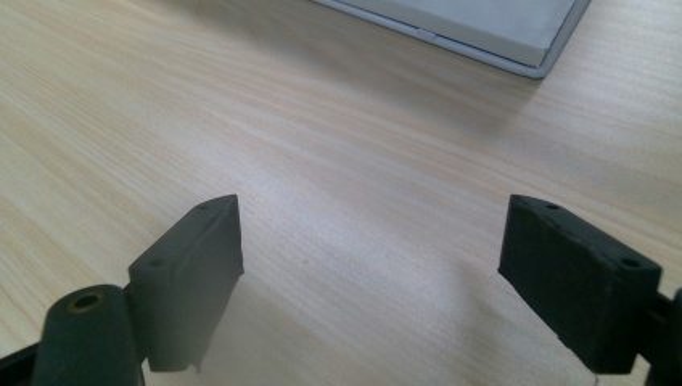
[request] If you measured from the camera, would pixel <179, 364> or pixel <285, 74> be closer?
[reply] pixel <179, 364>
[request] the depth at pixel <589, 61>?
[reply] ~16.5 cm
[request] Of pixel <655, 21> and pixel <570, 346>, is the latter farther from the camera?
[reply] no
